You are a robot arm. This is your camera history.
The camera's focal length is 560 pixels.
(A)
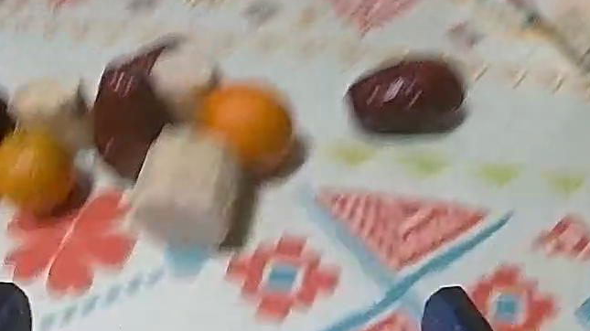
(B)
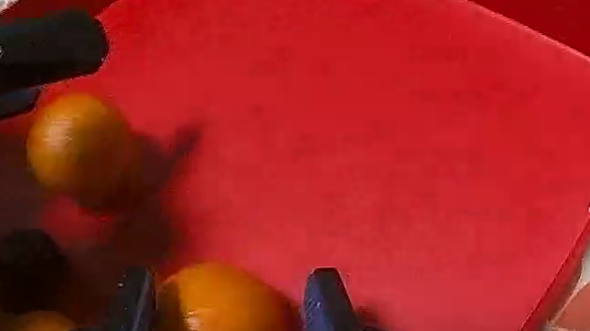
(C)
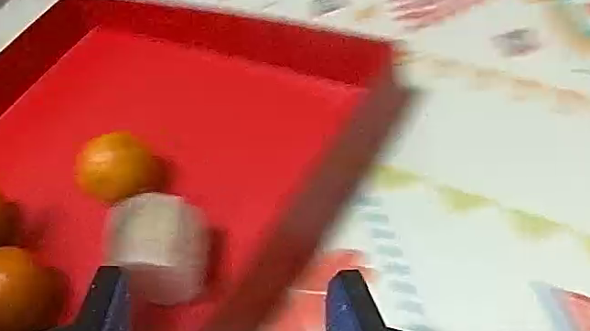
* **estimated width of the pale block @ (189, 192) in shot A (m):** 0.035
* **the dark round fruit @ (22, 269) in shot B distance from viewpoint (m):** 0.161
